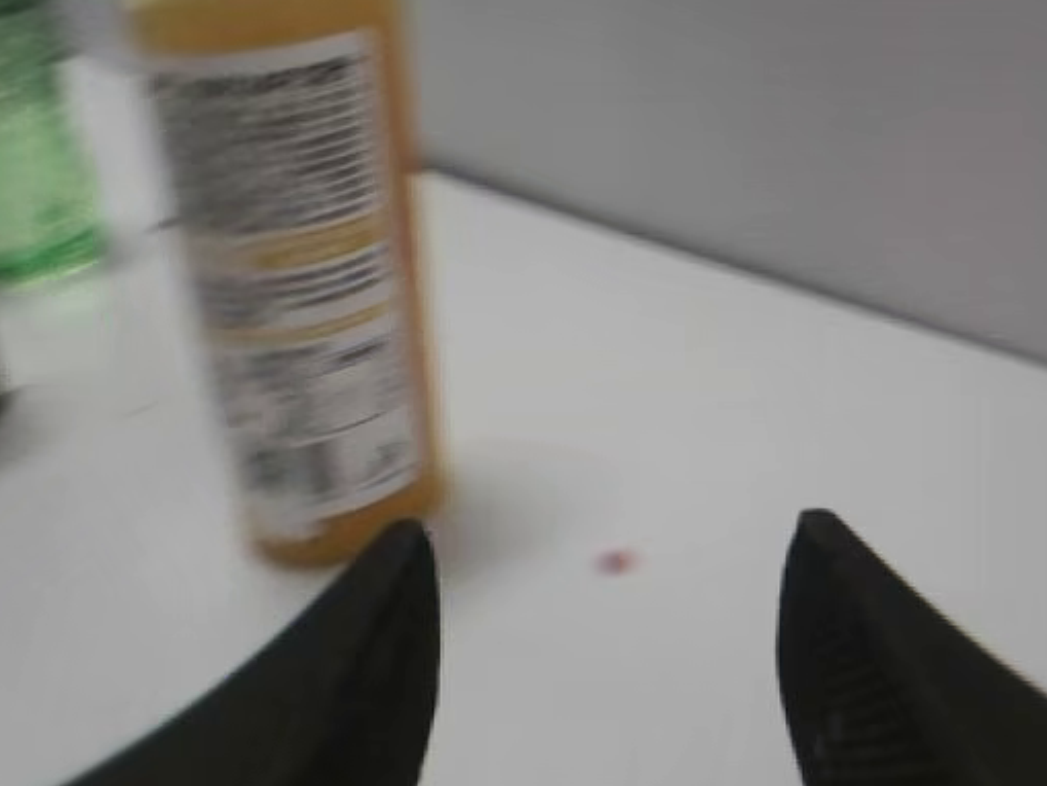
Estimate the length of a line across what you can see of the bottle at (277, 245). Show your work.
Actual size ≈ 4.8 cm
Edges: (188, 255), (413, 232)
Size in the image = √((413 − 188)² + (255 − 232)²) = 226 px
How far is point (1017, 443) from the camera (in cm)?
25.9
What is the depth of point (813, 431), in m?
0.270
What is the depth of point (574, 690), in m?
0.201
